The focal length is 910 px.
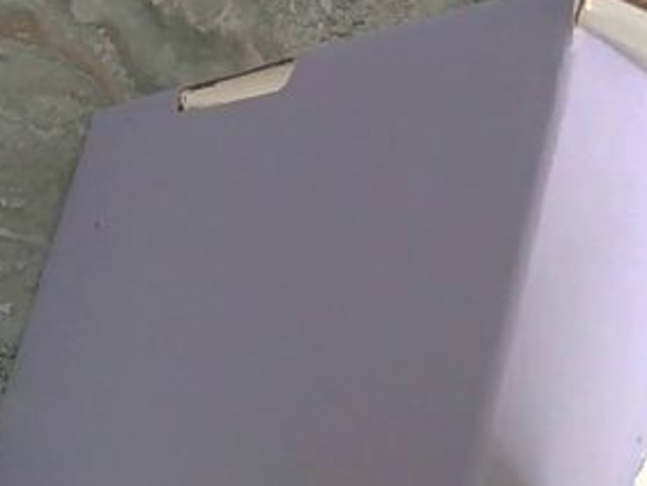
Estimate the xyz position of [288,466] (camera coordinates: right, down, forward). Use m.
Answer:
(-0.004, 0.025, 0.102)

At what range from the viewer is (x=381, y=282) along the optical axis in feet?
0.322

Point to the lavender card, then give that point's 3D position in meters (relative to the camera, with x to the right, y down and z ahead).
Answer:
[335, 339], at (0.001, 0.011, 0.102)

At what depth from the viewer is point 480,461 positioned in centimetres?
8.2

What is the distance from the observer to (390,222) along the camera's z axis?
100 millimetres

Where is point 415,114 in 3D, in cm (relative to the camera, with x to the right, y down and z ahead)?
(1.0, -1.4, 10.1)

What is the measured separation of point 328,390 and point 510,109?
0.119ft

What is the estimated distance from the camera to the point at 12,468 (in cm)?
17.5

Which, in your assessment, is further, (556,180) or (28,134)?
(28,134)

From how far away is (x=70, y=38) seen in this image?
7.87 inches

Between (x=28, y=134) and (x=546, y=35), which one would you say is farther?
(x=28, y=134)

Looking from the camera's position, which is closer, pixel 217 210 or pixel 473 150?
pixel 473 150

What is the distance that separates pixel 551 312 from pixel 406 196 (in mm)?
21

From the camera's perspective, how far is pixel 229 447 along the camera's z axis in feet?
0.370

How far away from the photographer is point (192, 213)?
5.57 inches

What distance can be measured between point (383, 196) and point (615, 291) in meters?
0.027

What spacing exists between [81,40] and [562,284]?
147 millimetres

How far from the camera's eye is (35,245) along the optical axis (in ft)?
0.649
